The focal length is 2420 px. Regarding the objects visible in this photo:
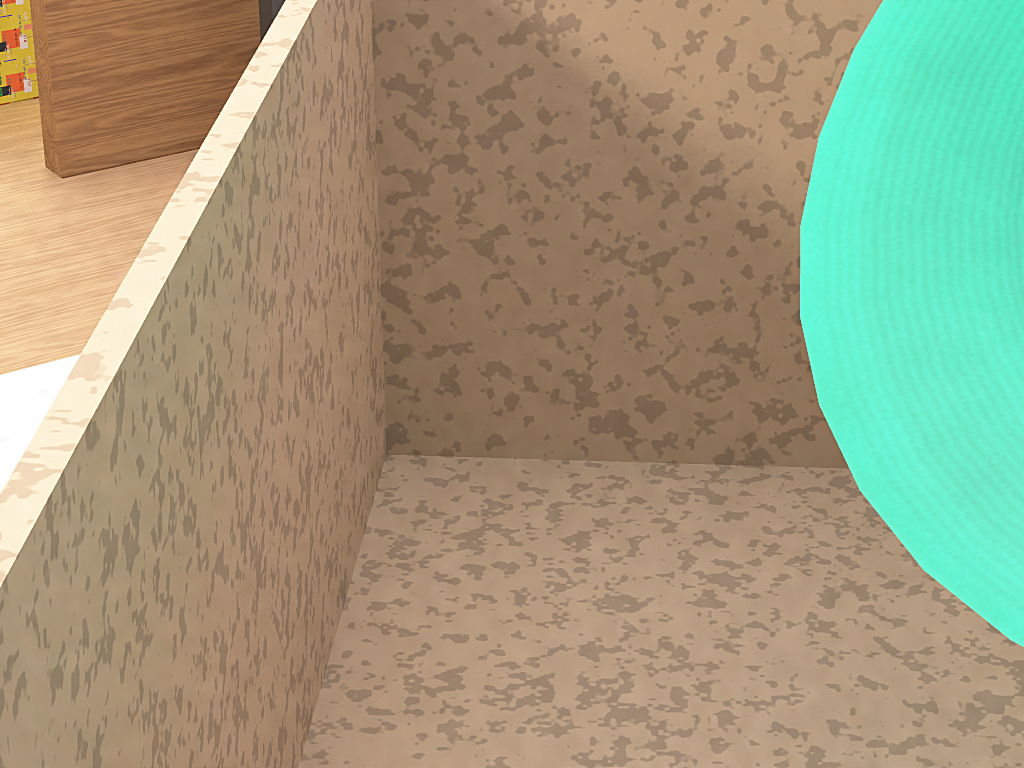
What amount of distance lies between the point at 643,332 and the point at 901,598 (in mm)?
79

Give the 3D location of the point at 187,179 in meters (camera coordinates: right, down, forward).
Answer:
(-0.044, -0.027, 0.326)

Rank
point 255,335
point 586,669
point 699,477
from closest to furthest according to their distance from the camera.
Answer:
point 255,335 < point 586,669 < point 699,477

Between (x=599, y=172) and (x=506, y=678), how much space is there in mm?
108

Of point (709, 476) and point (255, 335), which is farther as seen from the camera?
point (709, 476)

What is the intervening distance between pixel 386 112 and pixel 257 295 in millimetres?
129

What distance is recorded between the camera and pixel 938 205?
341 millimetres

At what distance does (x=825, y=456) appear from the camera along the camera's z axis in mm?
501

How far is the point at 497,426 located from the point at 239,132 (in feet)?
0.563

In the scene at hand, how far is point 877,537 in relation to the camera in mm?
475

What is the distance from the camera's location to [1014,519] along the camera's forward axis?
0.301m

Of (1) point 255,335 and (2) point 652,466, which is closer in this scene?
(1) point 255,335

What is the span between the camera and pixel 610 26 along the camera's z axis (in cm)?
46.6

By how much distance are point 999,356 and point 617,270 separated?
172mm

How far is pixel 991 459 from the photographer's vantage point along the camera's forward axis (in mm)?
309

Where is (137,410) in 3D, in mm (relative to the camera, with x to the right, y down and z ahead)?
(-43, 3, 281)

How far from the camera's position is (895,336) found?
328 mm

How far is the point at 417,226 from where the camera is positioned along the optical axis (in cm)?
48.7

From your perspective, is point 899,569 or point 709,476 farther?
point 709,476

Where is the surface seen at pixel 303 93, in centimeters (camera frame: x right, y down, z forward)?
(-3.4, -4.7, 39.1)

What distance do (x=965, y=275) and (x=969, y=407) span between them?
0.079 ft

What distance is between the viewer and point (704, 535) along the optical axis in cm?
47.7

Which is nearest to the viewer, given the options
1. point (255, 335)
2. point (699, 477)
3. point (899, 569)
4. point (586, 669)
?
point (255, 335)
